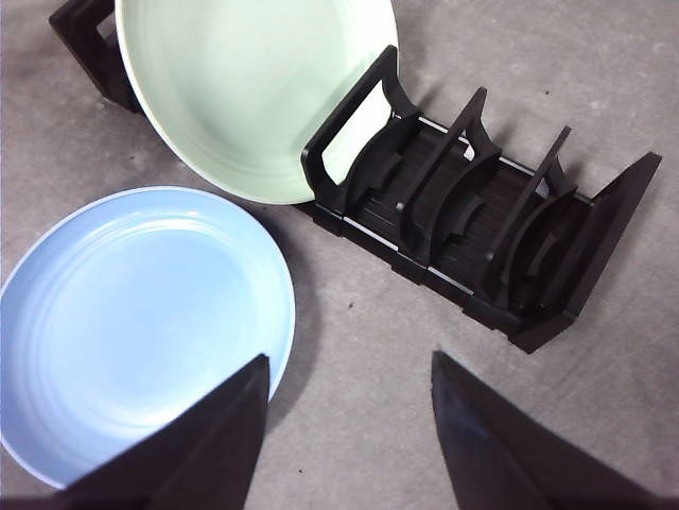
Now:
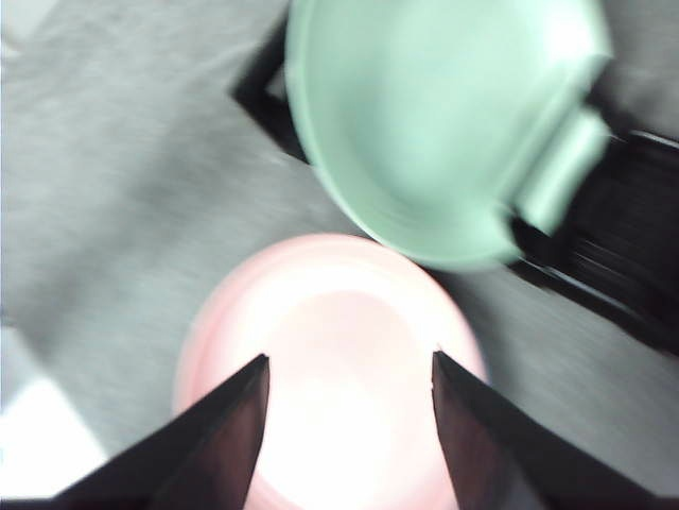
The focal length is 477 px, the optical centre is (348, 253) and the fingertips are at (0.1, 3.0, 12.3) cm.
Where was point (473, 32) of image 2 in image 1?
[294, 12]
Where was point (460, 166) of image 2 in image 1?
[277, 125]
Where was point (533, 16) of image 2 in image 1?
[344, 10]
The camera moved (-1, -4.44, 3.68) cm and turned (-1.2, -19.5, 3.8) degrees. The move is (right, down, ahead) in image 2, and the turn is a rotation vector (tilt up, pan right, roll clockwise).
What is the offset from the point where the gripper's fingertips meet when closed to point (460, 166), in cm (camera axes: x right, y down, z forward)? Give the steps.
Same point in image 1: (277, 125)
Lens distortion: small
Without the rotation = (277, 125) rotated by (1.2, 19.5, -3.8) degrees = (432, 113)
Disparity in y = 113 - 166 = -53 px
Pixels from centre = 113 - 253 = -140 px
Depth = (focal length * move down - pixels from centre * move ahead) / disparity = (477 * (-4.44) - (-140) * 3.68) / (-53) = (-2117.88 - (-515.2)) / (-53) = -1602.68 / (-53) = 30.2 cm
Right of the camera = (x - centre x) * depth / focal length = (460 - 348) * 30.2 / 477 = 7.1 cm
Down from the camera = (y - centre y) * depth / focal length = (166 - 253) * 30.2 / 477 = -5.5 cm
Offset = (right, down, depth) - fingertips = (7.1, -5.5, 30.2) - (0.1, 3.0, 12.3) = (7.0, -8.5, 17.9) cm
Between the fingers? no
